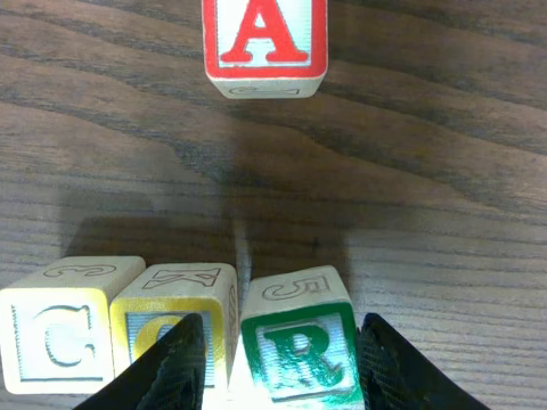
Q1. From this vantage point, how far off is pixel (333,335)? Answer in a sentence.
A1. From the lens, pixel (333,335) is about 92 mm away.

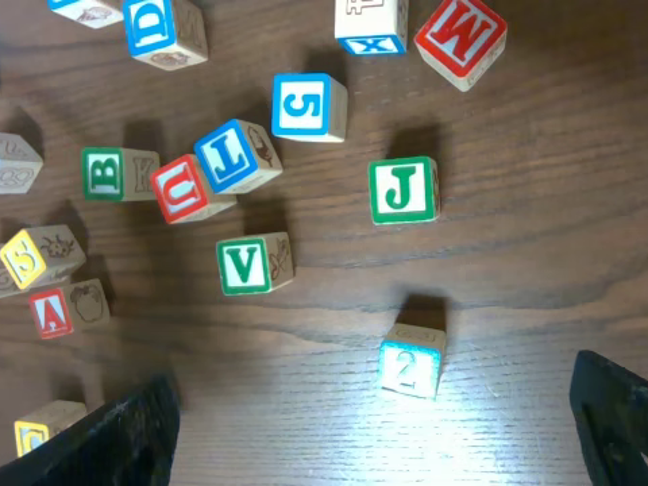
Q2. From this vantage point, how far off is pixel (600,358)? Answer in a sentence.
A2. From the lens, pixel (600,358) is about 83 mm away.

